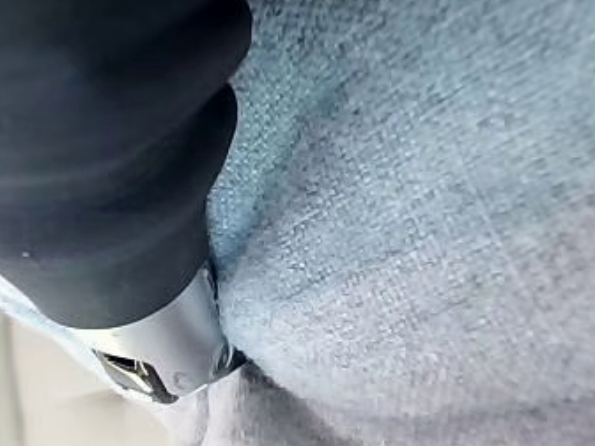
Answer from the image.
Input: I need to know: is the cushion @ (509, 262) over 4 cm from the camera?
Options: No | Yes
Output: Yes
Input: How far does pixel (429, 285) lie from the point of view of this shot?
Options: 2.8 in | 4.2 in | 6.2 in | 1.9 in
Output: 2.8 in
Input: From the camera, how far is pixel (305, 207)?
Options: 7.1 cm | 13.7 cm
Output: 7.1 cm
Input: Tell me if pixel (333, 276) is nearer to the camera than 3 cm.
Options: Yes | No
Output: No
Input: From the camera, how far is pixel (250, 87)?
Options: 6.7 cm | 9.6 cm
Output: 6.7 cm
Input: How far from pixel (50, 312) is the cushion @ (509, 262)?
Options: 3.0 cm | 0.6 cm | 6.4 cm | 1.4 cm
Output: 6.4 cm
